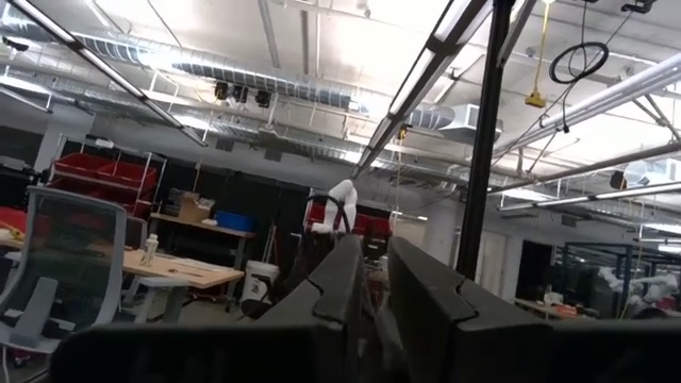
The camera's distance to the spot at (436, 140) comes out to 4.6 metres.
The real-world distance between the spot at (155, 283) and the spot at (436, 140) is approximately 3.9 metres.
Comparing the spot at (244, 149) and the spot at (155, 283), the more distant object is the spot at (244, 149).
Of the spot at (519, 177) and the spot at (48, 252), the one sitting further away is the spot at (519, 177).
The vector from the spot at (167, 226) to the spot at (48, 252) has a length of 2.7 metres.
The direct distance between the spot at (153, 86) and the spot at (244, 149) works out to 1.4 metres.
